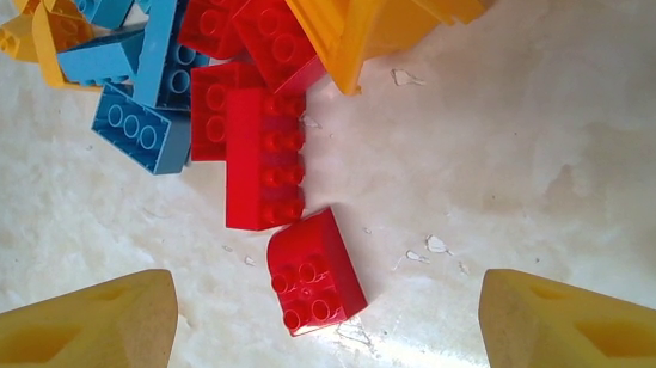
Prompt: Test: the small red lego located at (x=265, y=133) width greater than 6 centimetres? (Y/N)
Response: N.

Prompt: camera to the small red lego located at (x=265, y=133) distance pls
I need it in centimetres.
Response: 21.1

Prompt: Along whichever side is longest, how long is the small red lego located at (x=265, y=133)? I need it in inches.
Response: 2.4

